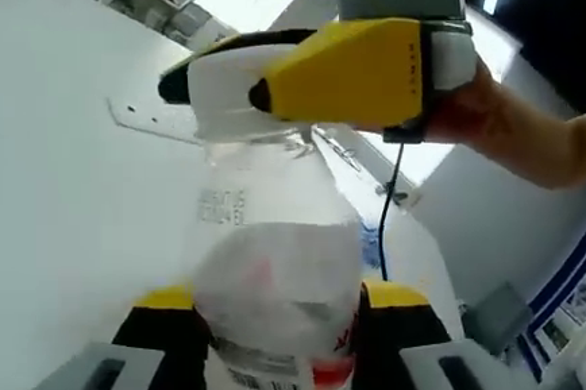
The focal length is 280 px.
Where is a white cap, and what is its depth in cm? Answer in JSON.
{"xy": [222, 78], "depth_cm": 6.6}
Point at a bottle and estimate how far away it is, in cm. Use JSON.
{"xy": [276, 235], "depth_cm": 7.0}
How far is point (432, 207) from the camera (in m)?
2.110
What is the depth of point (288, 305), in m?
0.069
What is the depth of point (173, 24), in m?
2.686
